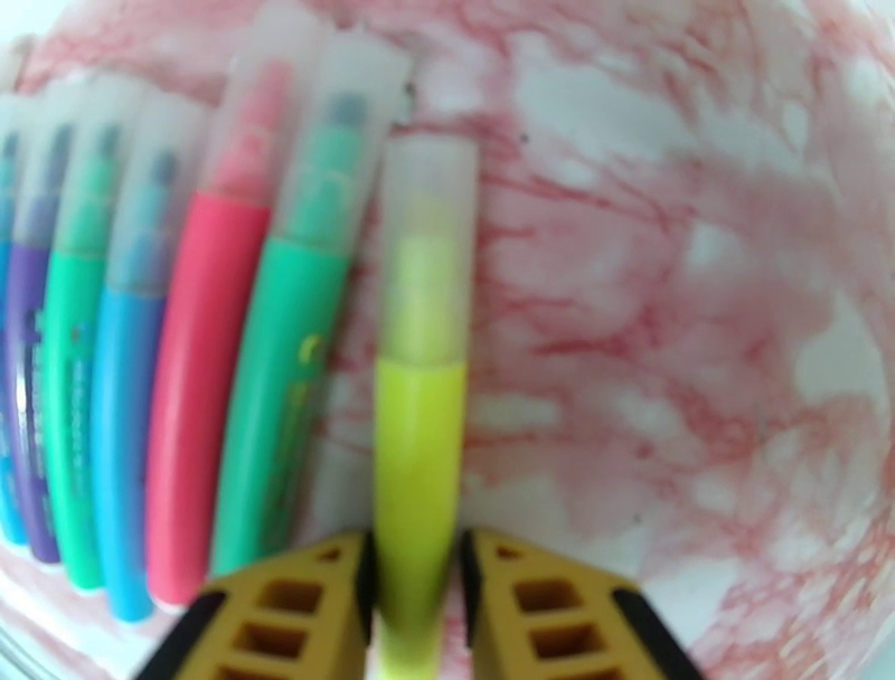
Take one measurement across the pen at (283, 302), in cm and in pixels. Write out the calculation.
Actual span ≈ 1.5 cm
Edges: (251, 294), (337, 316)
Span in pixels = sqrt((337 - 251)^2 + (316 - 294)^2) = 89 px
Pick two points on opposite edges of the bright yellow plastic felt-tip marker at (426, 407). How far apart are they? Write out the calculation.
Actual span ≈ 1.5 cm
Edges: (375, 406), (463, 408)
Span in pixels = sqrt((463 - 375)^2 + (408 - 406)^2) = 88 px
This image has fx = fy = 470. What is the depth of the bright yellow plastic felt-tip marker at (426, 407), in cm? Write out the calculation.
Distance = focal length * actual span / span in pixels = 470 * 1.5 / 88 = 8.0 cm
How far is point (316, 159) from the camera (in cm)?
7.5
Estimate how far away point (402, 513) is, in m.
0.077
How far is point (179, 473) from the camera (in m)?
0.078
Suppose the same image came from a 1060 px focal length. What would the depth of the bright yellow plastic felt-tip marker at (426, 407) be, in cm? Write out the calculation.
Distance = focal length * actual span / span in pixels = 1060 * 1.5 / 88 = 18.1 cm
